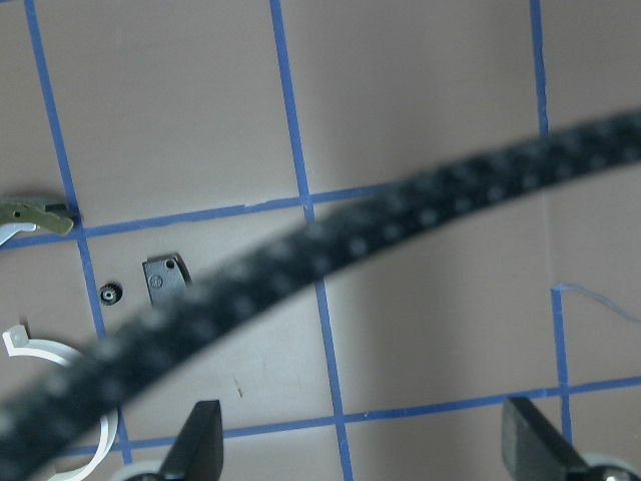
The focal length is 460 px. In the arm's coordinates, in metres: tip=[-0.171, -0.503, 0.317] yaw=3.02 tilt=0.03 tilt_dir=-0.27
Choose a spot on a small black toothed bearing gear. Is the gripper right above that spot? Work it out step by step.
Small black toothed bearing gear: pixel (110, 291)
Spot straight below the gripper: (345, 263)
Gap right in the picture: about -0.245 m
Gap up in the picture: about -0.025 m
Picture right, in the arm's axes = (cos(yaw), sin(yaw)) = (cos(3.02), sin(3.02)) = (-0.993, 0.121)
Picture up, in the arm's axes = (-sin(yaw), cos(yaw)) = (-0.121, -0.993)
Move = gap right * picture right + gap up * picture up = -0.245 * (-0.993, 0.121) + (-0.025) * (-0.121, -0.993) = (0.246, -0.005) m
Target = tip + move = (-0.171, -0.503) + (0.246, -0.005) = (0.075, -0.508) m
Distance to move = sqrt(0.246^2 + (-0.005)^2) = 0.246 m
Lined up (within 0.02 m)? 0.246 >= 0.02, so no
